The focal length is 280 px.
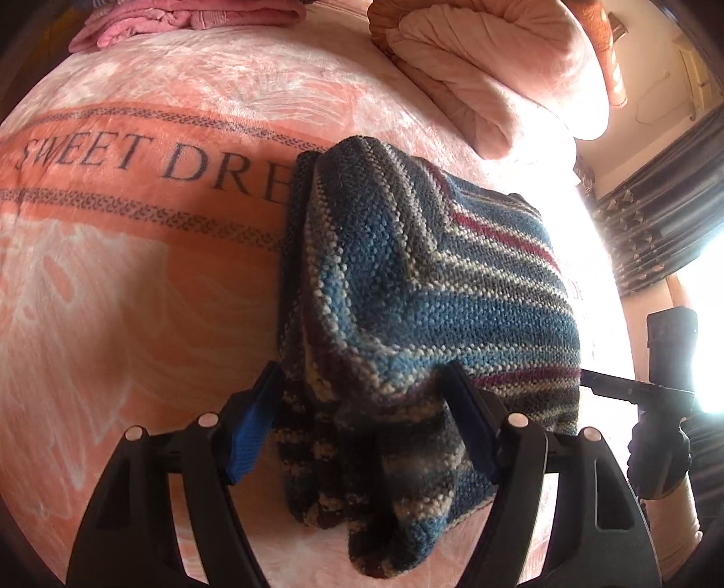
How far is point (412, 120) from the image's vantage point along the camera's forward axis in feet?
1.098

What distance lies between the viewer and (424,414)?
0.348 ft

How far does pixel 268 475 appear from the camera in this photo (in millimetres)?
122

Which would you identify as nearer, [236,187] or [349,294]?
[349,294]

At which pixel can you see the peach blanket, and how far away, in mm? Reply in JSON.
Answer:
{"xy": [135, 281], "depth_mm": 122}

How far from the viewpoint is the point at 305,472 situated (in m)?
0.121

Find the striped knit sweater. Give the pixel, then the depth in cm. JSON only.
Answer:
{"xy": [430, 289], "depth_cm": 12.2}

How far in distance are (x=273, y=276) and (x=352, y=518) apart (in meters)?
0.145

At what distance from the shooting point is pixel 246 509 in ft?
0.356

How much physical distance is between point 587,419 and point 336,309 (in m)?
0.436

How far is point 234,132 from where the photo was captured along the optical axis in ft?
0.617

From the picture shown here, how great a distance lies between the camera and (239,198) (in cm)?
17.4

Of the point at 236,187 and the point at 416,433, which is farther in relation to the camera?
the point at 236,187

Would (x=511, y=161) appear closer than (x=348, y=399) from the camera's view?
No

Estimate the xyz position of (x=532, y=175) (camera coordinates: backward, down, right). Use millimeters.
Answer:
(-530, -291, 404)

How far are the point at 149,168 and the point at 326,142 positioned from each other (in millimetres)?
159

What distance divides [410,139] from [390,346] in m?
0.294

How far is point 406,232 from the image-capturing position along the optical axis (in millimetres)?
130

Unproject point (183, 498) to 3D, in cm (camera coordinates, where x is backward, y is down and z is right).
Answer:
(-9.4, 10.8, -9.6)
